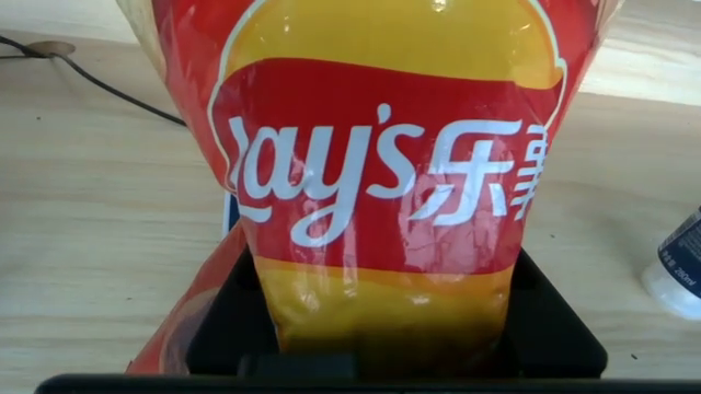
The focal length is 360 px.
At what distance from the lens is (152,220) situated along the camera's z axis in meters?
0.237

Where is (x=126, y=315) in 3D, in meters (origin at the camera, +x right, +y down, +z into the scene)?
(-0.124, 0.066, 0.197)

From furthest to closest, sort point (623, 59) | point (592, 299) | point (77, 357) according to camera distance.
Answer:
point (623, 59)
point (592, 299)
point (77, 357)

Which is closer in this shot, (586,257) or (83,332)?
(83,332)

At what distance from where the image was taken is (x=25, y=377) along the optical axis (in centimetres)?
17.3

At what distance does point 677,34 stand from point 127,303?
0.695 metres

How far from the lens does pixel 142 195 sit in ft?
0.820

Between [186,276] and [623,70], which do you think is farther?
[623,70]

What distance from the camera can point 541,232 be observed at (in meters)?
0.291

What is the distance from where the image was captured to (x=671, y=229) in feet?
1.069

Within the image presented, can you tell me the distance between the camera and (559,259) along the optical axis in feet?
0.892

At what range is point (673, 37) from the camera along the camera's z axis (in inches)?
19.22

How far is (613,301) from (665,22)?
43.6 cm

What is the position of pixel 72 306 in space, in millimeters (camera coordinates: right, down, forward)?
(-152, 60, 194)

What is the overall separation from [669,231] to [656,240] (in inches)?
1.03

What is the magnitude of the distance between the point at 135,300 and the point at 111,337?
2.1 centimetres

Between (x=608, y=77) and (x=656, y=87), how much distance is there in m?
0.099

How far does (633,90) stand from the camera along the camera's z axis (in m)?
0.548

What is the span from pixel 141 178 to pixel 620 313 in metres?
0.353

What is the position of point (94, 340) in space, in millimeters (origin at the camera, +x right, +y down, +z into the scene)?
(-135, 76, 187)

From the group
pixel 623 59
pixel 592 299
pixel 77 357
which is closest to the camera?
pixel 77 357

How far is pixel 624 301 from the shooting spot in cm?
25.5

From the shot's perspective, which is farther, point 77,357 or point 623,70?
point 623,70
